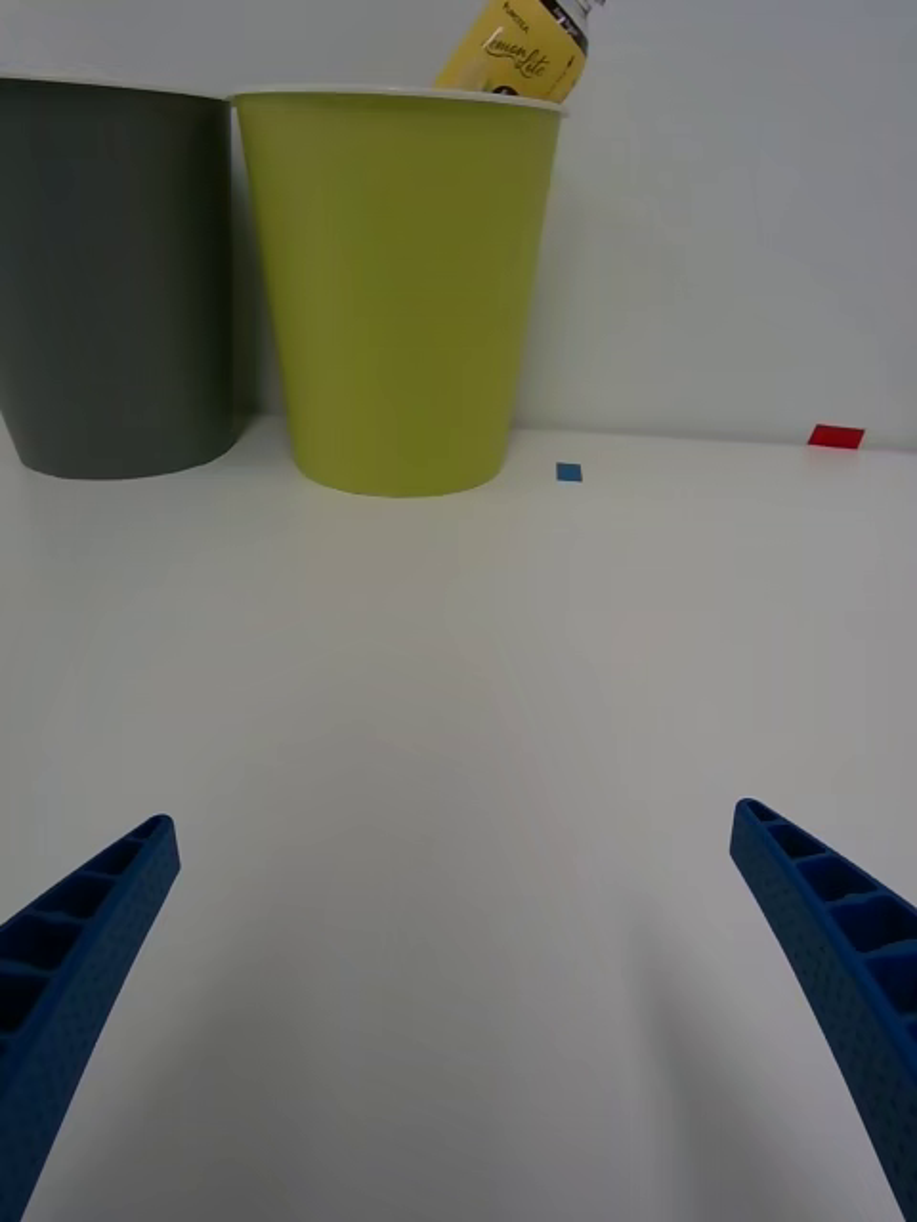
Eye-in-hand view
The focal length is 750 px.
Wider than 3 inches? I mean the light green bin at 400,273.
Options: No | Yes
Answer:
Yes
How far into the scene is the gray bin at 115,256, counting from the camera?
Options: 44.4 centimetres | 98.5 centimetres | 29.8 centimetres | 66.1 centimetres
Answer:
44.4 centimetres
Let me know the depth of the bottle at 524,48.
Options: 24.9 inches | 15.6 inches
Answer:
15.6 inches
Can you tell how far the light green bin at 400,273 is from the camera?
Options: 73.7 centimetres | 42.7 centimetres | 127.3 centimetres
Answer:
42.7 centimetres
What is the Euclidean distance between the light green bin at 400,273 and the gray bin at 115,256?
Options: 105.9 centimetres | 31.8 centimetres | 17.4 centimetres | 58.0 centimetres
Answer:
17.4 centimetres
